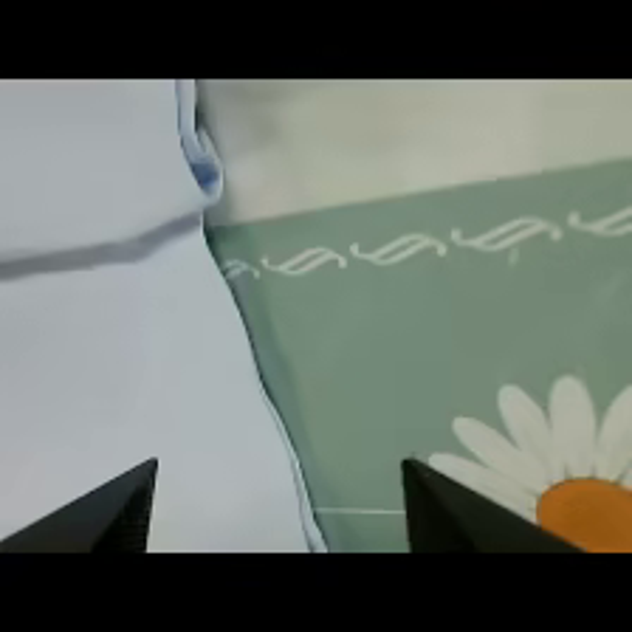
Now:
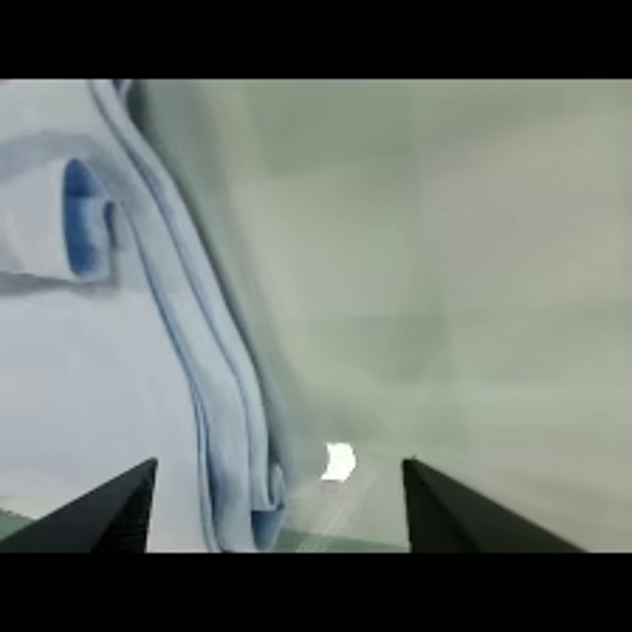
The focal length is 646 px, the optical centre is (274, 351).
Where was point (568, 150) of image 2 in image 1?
out of view
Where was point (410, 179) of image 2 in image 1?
out of view
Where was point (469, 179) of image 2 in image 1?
out of view
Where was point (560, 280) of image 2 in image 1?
out of view
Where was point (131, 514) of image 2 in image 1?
on the gripper
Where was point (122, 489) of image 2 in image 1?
on the gripper
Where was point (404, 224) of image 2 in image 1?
out of view
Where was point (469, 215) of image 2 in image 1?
out of view
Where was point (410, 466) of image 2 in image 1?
on the gripper
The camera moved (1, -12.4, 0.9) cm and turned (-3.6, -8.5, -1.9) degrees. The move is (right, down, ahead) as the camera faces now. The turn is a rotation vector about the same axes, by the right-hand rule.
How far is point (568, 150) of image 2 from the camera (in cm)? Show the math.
Match in image 1: out of view, so can't triangulate
Depth by eye ≈ 14.8 cm
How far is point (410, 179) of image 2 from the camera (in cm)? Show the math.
Match in image 1: out of view, so can't triangulate
Depth by eye ≈ 17.0 cm
